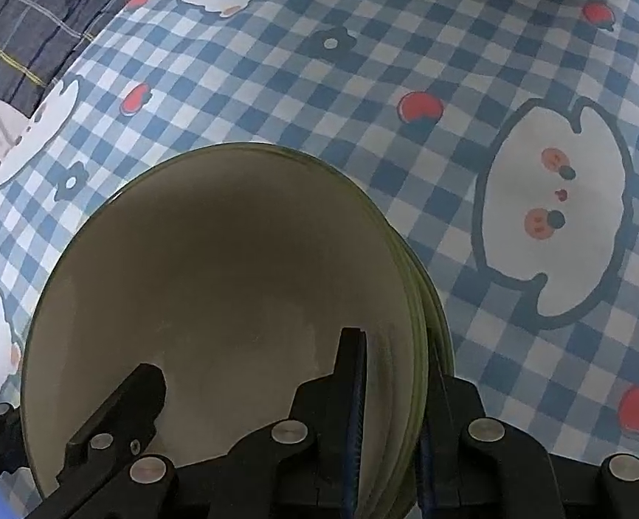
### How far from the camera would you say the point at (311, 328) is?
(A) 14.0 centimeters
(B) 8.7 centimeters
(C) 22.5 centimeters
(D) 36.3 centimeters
A

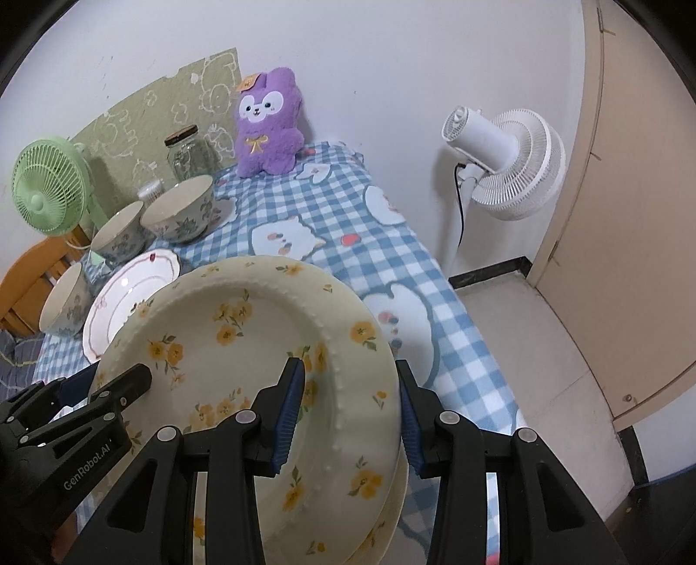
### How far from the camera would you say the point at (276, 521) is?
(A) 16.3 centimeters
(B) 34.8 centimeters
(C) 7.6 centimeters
C

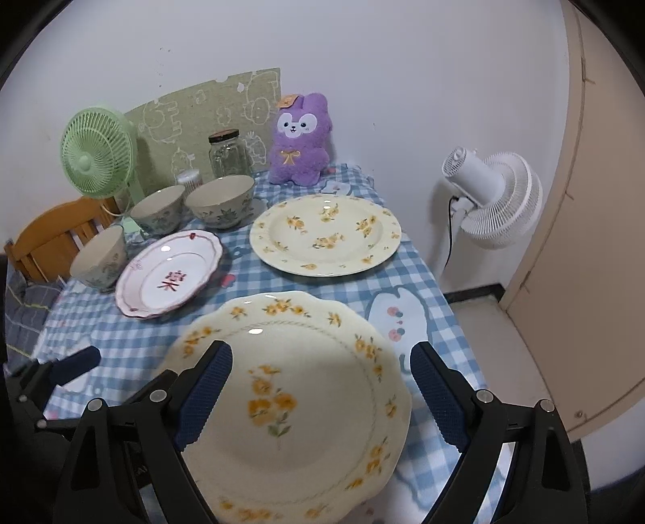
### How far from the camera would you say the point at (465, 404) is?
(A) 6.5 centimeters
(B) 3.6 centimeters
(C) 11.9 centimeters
A

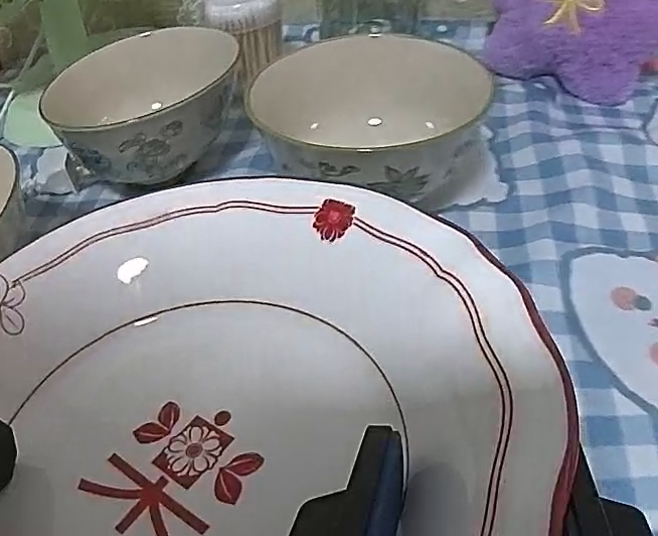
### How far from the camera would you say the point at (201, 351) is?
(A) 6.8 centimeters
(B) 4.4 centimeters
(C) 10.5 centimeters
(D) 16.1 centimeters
D

